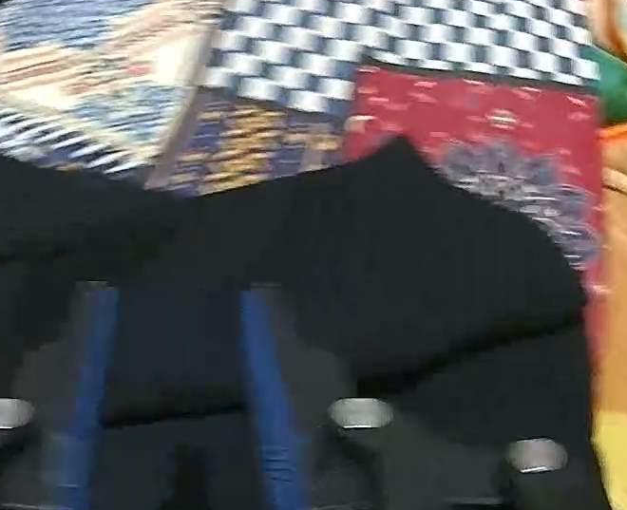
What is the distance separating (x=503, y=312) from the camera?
268 mm

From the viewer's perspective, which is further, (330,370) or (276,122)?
(276,122)

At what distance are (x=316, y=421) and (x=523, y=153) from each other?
29.2 centimetres

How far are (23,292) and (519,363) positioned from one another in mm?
224

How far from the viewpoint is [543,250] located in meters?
0.285

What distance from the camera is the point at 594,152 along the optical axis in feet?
1.083

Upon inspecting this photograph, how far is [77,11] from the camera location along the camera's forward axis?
13.20 inches

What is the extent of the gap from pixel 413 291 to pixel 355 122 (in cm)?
12.6

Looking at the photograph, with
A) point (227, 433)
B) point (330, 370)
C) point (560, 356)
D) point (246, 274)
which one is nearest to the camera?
point (330, 370)

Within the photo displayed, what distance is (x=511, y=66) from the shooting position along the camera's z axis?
1.168 feet

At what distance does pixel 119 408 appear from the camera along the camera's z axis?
0.200 meters

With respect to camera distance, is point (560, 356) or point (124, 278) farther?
point (560, 356)

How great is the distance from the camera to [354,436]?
0.259 ft

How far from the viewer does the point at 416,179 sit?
11.98 inches

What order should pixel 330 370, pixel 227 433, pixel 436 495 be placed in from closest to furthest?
1. pixel 436 495
2. pixel 330 370
3. pixel 227 433

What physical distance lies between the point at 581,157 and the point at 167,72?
260mm

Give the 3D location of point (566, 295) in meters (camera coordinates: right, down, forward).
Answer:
(0.131, 0.024, 0.283)

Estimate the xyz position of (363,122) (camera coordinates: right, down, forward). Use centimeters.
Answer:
(3.1, -7.7, 34.5)

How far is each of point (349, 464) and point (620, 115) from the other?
34.3 centimetres

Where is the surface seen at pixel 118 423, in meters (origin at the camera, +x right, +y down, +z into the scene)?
(-0.068, 0.063, 0.201)

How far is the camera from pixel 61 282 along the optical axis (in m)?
0.217

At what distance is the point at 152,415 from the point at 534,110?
0.281m
